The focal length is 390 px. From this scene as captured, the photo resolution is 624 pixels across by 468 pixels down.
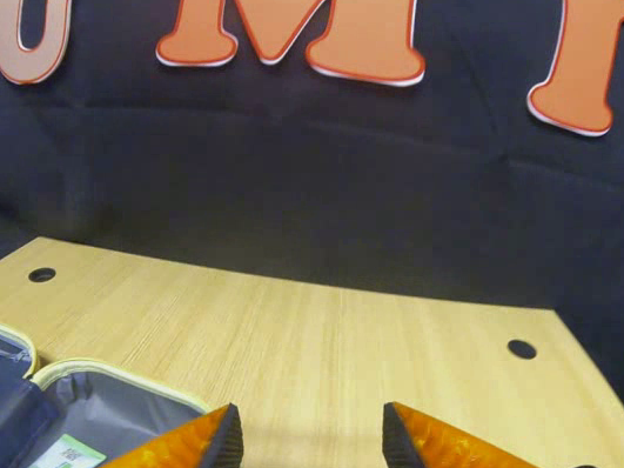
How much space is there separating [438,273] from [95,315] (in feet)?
1.782

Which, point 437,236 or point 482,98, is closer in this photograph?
point 482,98

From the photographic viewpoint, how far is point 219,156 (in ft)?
1.706

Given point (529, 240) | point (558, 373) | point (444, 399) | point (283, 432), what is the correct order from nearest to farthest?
point (283, 432)
point (444, 399)
point (558, 373)
point (529, 240)

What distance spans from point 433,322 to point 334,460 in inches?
12.09

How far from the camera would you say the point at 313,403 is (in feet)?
1.279

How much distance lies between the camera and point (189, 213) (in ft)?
1.910

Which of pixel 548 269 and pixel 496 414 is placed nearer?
pixel 496 414

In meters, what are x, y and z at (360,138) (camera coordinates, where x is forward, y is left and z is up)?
(0.481, -0.064, 0.144)

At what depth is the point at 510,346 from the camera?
505mm

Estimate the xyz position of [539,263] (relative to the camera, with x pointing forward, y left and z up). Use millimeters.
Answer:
(552, -385, -53)

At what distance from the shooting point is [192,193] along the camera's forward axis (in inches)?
22.10

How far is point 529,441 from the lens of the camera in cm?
32.8

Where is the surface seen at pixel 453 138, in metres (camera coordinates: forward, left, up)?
(0.464, -0.188, 0.146)

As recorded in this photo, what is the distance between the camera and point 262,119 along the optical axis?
0.481 m

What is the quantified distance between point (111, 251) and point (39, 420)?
1.465ft

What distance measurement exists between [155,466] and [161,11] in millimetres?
553

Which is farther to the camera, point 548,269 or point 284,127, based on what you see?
point 548,269

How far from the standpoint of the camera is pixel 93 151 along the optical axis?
0.531m

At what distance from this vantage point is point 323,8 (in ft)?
1.268

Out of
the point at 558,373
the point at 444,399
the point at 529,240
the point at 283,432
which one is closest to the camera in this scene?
the point at 283,432

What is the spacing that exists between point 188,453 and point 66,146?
0.626 m

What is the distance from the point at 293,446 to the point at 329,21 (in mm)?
548
